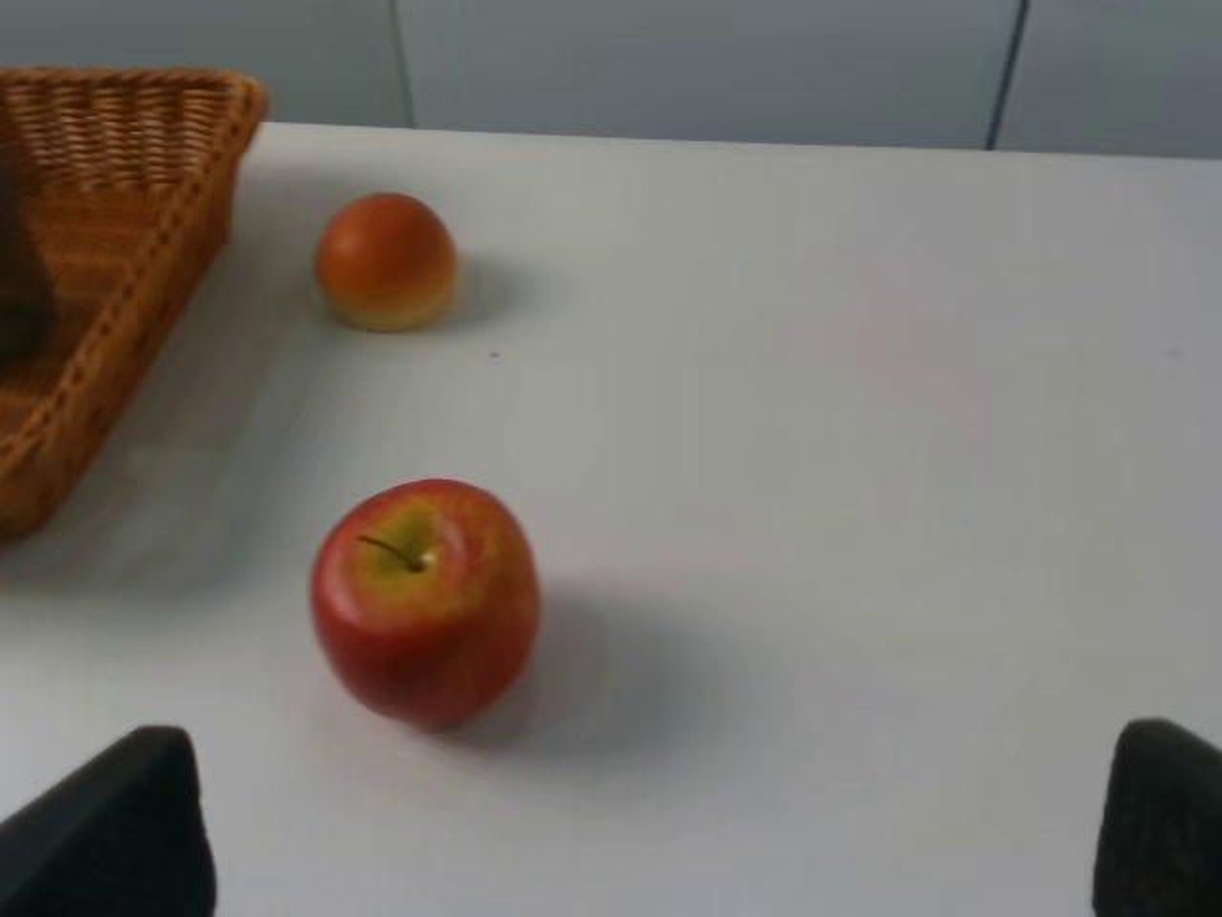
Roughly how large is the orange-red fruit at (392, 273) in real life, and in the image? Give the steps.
Real size: about 6.4 cm
Edge pixels: (355, 200), (418, 325)
Apparent size = sqrt((418 - 355)^2 + (325 - 200)^2) = 140 px
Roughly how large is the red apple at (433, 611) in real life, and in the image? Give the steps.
Real size: about 8.0 cm
Edge pixels: (376, 496), (482, 708)
Apparent size = sqrt((482 - 376)^2 + (708 - 496)^2) = 237 px
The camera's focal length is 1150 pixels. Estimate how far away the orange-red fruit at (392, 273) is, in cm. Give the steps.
Distance = focal length * real size / apparent size = 1150 * 6.4 / 140 = 52.6 cm
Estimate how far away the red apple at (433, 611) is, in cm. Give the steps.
Distance = focal length * real size / apparent size = 1150 * 8.0 / 237 = 38.8 cm
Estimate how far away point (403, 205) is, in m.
0.55
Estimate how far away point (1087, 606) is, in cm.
43.5
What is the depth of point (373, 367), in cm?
54.0
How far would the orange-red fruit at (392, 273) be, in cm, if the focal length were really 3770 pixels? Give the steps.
Distance = focal length * real size / apparent size = 3770 * 6.4 / 140 = 172.3 cm
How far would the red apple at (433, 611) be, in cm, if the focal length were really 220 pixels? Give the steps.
Distance = focal length * real size / apparent size = 220 * 8.0 / 237 = 7.4 cm
